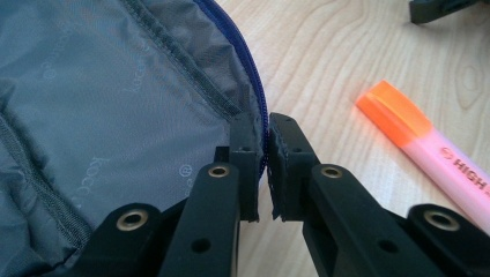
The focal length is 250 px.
Before the grasp: does the orange cap fit within a 0.04 meters grip aperture? -> Yes.
Tell me: the case or the orange cap, which is nearer the camera? -> The case.
Give the true size of the orange cap along its longest axis. Use meters. -> 0.04 meters.
